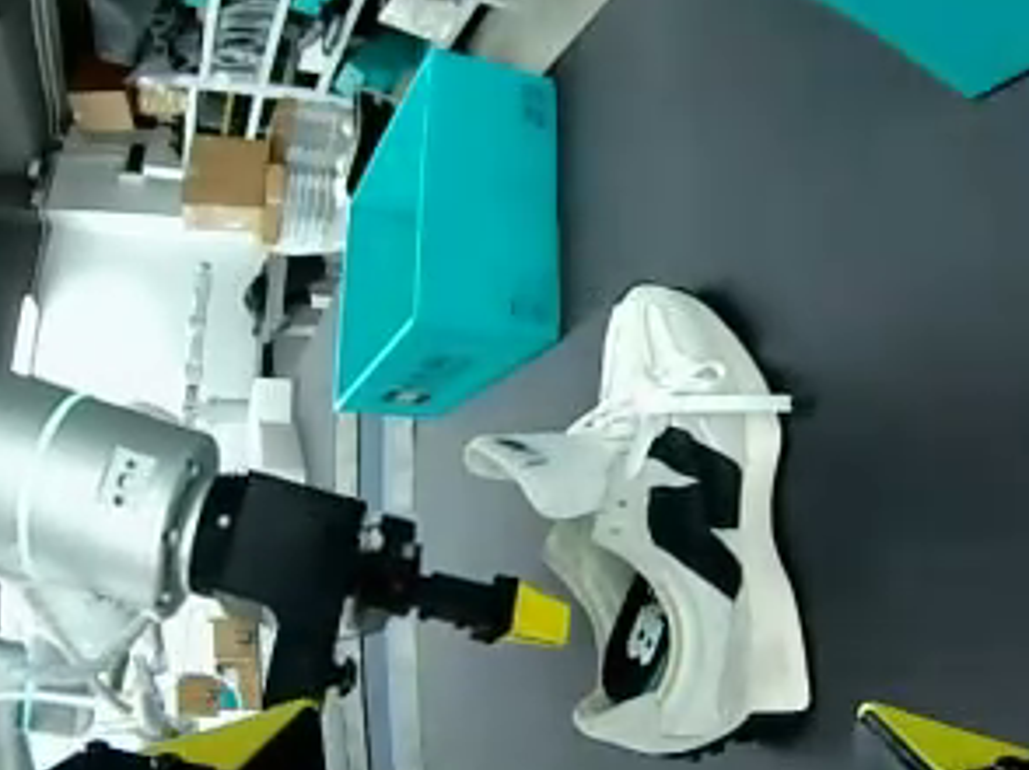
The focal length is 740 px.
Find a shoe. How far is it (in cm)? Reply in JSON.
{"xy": [656, 488], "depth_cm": 39.6}
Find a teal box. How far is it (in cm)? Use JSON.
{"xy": [453, 215], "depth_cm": 62.6}
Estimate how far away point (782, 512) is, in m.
0.416
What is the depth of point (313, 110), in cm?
279.2
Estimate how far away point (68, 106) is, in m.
3.736
